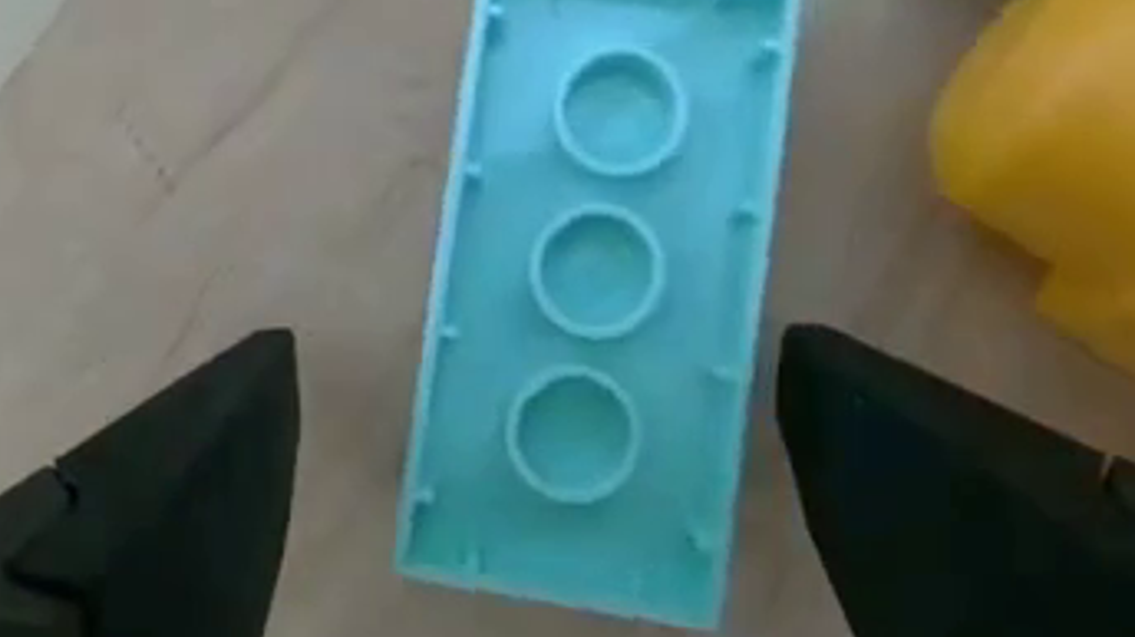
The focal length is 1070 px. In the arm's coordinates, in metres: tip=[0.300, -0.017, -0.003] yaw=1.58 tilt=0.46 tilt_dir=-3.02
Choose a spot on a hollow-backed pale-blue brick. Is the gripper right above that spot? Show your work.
Hollow-backed pale-blue brick: at (598, 285)
Spot straight below the gripper: (530, 362)
Gap right in the image ≈ 0.007 m
Gap up in the image ≈ 0.008 m
Image right, in the arm's axes = (cos(yaw), sin(yaw)) = (cos(1.58), sin(1.58)) = (-0.009, 1.000)
Image up, in the arm's axes = (-sin(yaw), cos(yaw)) = (-1.000, -0.009)
Move = gap right · image right + gap up · image up = 0.007 · (-0.009, 1.000) + 0.008 · (-1.000, -0.009) = (-0.008, 0.007) m
Goal = tip + move = (0.300, -0.017) + (-0.008, 0.007) = (0.292, -0.010) m
Length of the move = √((-0.008)² + 0.007²) = 0.011 m
Lined up (within 0.02 m)? 0.011 < 0.02, so yes
